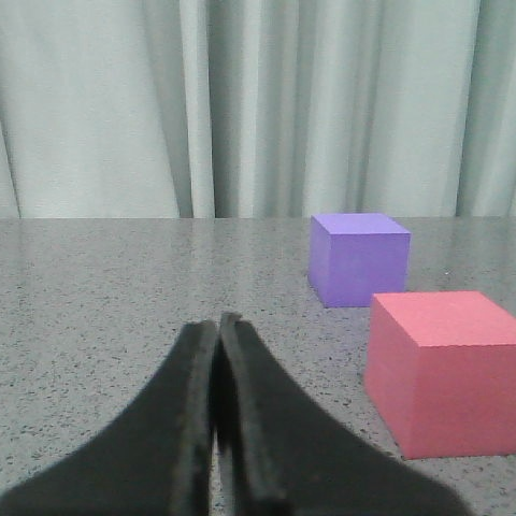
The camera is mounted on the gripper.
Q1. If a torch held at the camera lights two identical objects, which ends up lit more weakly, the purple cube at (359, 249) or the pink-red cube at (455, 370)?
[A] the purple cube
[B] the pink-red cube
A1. A

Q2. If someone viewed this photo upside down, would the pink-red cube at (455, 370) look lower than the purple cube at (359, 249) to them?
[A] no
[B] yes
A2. A

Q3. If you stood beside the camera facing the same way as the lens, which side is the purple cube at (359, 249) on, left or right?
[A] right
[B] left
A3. A

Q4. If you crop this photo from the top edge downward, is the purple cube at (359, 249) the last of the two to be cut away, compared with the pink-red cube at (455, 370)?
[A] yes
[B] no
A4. B

